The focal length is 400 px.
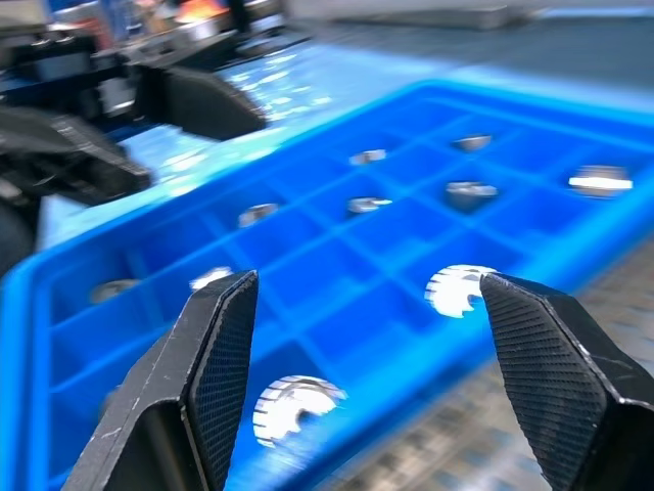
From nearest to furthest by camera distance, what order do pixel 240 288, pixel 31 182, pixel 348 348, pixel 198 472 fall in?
1. pixel 198 472
2. pixel 240 288
3. pixel 31 182
4. pixel 348 348

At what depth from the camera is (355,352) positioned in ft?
0.673

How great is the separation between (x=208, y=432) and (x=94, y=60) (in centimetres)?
16.6

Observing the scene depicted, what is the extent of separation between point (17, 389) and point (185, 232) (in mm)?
142

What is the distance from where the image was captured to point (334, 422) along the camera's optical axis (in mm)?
128

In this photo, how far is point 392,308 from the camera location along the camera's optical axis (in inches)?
8.28

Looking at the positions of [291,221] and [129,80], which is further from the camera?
[291,221]

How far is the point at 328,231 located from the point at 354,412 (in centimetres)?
13.4

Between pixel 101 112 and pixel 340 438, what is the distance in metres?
0.164

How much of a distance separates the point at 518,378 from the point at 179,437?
0.223 ft

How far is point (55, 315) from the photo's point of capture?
0.805ft

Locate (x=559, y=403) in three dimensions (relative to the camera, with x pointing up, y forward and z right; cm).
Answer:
(-2.8, 7.0, 4.2)

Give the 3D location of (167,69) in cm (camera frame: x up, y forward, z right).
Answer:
(7.7, 17.3, -6.6)

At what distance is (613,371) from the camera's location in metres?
0.062

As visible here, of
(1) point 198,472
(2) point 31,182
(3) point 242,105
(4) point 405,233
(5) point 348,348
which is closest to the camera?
(1) point 198,472

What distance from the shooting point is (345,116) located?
332 mm

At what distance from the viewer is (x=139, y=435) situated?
0.187ft

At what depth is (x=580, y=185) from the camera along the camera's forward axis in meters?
0.224

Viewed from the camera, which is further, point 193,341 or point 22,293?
point 22,293

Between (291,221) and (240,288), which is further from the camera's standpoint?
(291,221)

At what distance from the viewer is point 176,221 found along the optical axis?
0.290 m

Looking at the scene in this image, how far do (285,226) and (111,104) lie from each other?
0.128 m

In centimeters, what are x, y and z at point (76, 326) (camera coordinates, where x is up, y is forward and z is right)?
(-4.5, 22.9, -13.9)
